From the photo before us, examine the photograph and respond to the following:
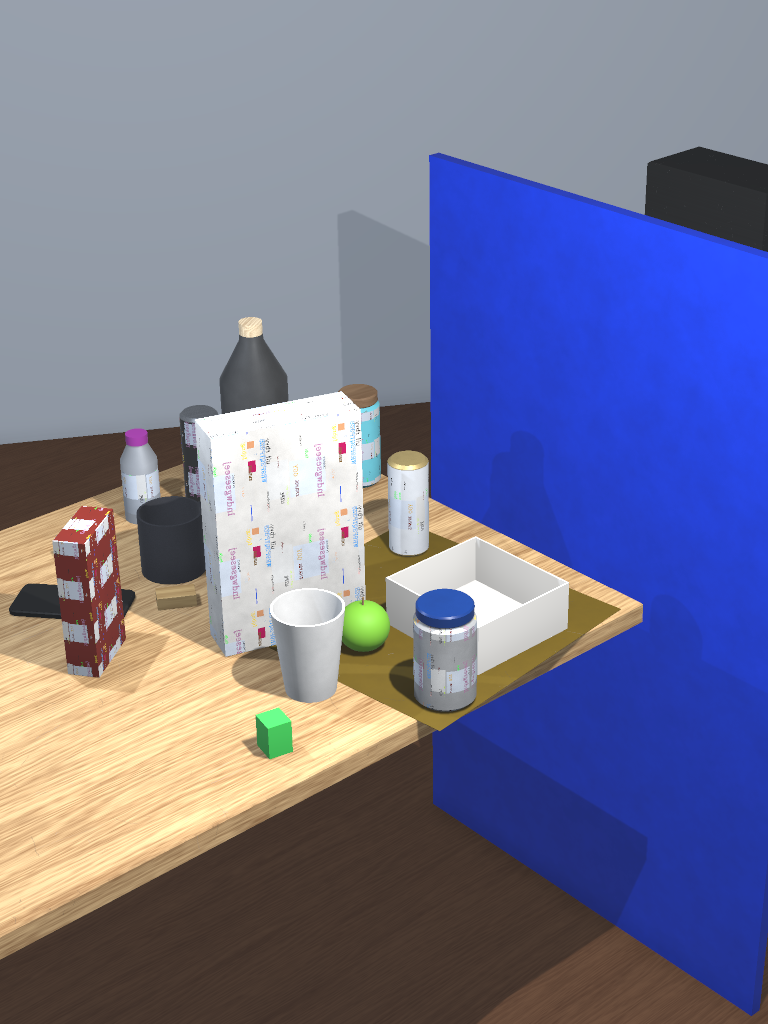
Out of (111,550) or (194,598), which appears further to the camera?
(194,598)

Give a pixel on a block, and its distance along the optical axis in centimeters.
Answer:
(176, 597), 223.9 centimeters

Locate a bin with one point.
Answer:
(491, 594)

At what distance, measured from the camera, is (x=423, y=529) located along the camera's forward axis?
7.674 ft

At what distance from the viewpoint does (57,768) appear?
1.949 m

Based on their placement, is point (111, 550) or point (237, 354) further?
point (237, 354)

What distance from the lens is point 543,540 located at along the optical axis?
283.3 cm

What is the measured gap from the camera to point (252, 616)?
2.133 metres

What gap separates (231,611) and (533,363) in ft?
2.633

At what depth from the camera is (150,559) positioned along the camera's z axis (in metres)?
2.292

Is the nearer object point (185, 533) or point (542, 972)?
point (185, 533)

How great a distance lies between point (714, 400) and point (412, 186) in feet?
7.603

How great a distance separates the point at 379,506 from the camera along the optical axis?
8.147 feet

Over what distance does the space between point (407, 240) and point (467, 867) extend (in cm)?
205.1

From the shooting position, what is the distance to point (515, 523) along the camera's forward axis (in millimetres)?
2872

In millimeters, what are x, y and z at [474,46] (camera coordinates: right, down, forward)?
(228, -1175, 4500)

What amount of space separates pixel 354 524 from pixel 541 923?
1.157 metres

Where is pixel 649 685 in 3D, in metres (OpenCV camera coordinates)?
(0.410, 0.268, 2.751)

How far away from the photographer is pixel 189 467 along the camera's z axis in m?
2.468
